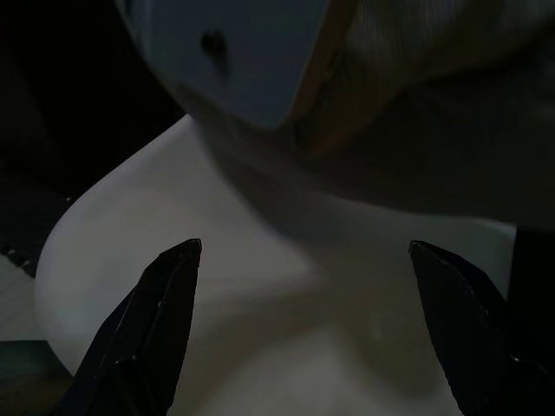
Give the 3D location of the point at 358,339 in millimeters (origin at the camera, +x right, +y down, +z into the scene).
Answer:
(69, 115, 297)

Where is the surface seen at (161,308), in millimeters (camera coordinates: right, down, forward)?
(-26, 24, 79)

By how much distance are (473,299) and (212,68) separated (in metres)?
0.08

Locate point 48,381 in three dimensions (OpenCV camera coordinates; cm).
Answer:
(-19.9, 15.6, 30.6)

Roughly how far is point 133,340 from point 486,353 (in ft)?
0.24

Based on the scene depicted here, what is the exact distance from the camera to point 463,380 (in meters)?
0.08

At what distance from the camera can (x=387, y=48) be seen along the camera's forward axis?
0.09 meters

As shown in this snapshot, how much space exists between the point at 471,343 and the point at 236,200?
13.84 inches

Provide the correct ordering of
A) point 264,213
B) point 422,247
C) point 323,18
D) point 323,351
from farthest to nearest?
1. point 264,213
2. point 323,351
3. point 422,247
4. point 323,18

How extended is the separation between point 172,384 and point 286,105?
72 millimetres

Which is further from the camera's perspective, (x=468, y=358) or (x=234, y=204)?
(x=234, y=204)

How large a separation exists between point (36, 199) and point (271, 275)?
0.91 metres

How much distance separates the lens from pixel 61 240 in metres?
0.37

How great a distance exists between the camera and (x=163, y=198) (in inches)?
16.17

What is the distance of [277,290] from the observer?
0.33 metres

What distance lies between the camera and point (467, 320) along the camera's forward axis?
8.1 centimetres

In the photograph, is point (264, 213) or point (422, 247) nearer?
point (422, 247)

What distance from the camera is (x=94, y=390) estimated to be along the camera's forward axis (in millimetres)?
61

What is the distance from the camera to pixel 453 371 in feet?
0.28

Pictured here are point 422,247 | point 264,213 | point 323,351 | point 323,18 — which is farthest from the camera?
point 264,213

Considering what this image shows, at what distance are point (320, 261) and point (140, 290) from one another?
0.29 meters

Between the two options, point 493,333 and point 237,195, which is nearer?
point 493,333

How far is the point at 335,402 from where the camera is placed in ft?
0.86
